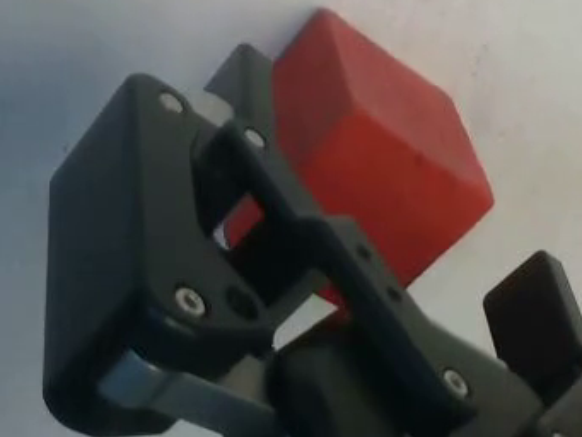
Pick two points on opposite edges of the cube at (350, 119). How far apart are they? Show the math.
Physical size ≈ 6.9 cm
Edge pixels: (282, 53), (468, 232)
Size in pixels = √((468 − 282)² + (232 − 53)²) = 258 px
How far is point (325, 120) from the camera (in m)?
0.237
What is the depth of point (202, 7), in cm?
27.0
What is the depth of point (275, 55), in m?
0.280
